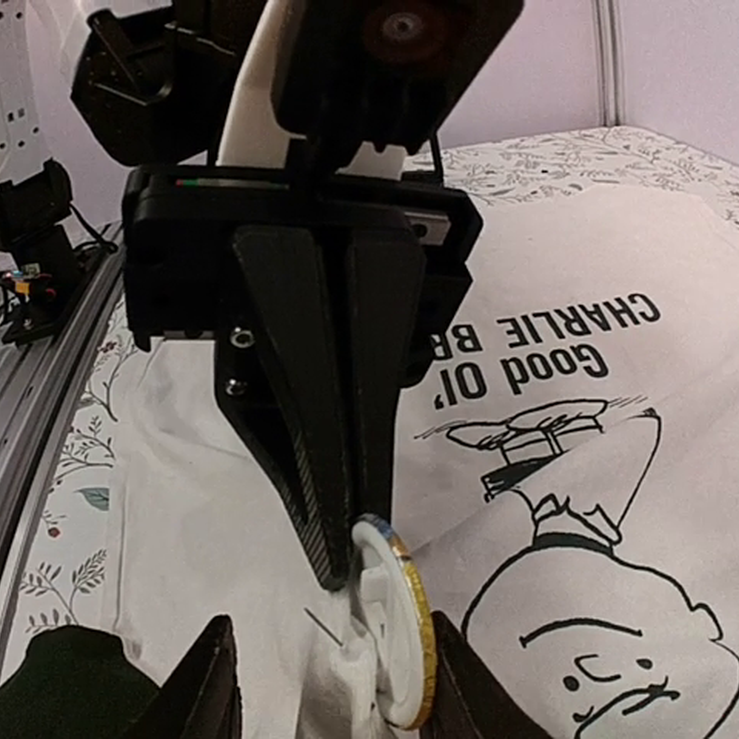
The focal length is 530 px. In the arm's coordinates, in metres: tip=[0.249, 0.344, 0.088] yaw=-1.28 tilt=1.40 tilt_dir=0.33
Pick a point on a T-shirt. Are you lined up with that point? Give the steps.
T-shirt: at (604, 470)
Where the gripper would land if lowered straight down: (378, 736)
Error right in the image: about 0.107 m
Error up in the image: about 0.092 m
Image right, in the arm's axes = (cos(yaw), sin(yaw)) = (cos(-1.28), sin(-1.28)) = (0.287, -0.958)
Image up, in the arm's axes = (-sin(yaw), cos(yaw)) = (0.958, 0.287)
Move = error right * image right + error up * image up = 0.107 * (0.287, -0.958) + 0.092 * (0.958, 0.287) = (0.119, -0.076) m
New position = tip + move = (0.249, 0.344) + (0.119, -0.076) = (0.368, 0.268) m
Length of the move = sqrt(0.119^2 + (-0.076)^2) = 0.141 m
Lined up (within 0.02 m)? 0.141 >= 0.02, so no
